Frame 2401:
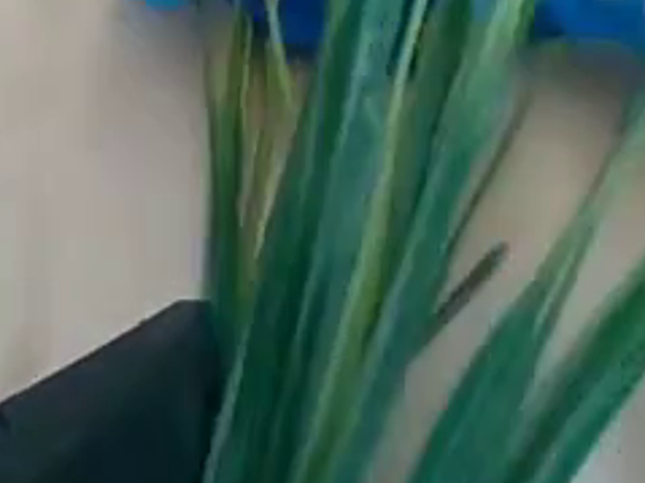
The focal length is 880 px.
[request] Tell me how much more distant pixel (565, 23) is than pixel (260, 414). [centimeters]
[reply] 4 centimeters.
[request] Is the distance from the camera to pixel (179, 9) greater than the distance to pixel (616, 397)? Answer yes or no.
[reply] Yes.
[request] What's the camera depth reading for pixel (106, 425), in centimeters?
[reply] 8 centimeters.
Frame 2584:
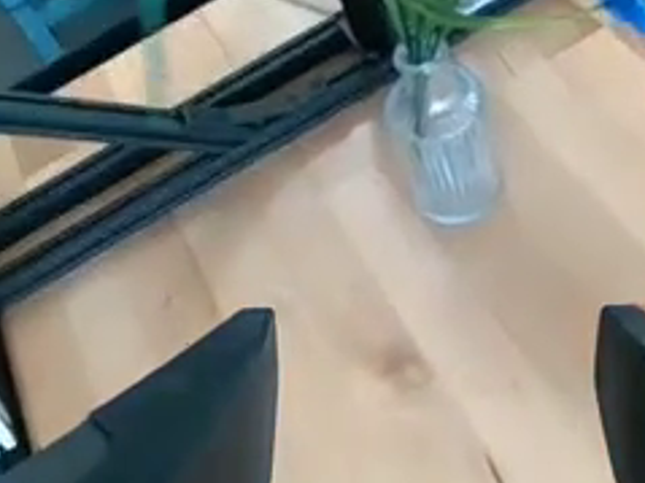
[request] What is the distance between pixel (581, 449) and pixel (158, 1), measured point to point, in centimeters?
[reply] 54 centimeters.
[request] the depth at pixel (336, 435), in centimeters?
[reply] 51 centimeters.
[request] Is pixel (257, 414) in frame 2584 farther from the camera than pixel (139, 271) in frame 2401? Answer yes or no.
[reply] No.
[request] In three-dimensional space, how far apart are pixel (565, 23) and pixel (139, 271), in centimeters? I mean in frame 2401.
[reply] 8 centimeters.
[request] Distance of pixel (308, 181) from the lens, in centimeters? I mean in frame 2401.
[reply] 13 centimeters.
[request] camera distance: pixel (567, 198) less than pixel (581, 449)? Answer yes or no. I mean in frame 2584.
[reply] No.
